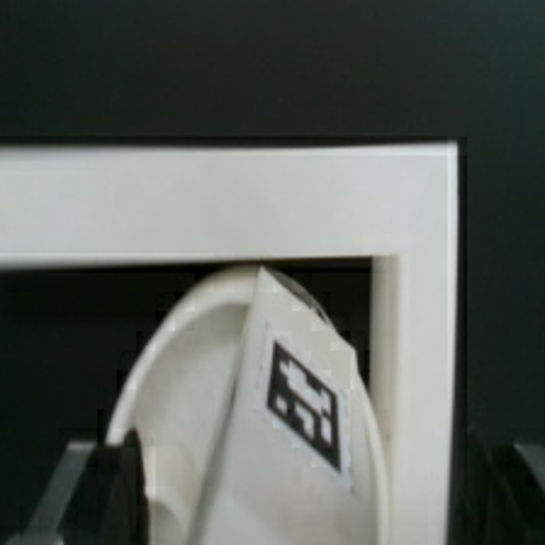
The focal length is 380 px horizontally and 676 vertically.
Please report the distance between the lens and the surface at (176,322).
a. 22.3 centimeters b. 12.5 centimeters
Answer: b
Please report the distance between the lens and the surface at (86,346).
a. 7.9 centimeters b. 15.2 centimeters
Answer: b
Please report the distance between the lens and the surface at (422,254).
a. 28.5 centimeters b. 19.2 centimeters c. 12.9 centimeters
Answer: c
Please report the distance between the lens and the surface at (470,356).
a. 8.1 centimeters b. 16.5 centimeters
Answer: b
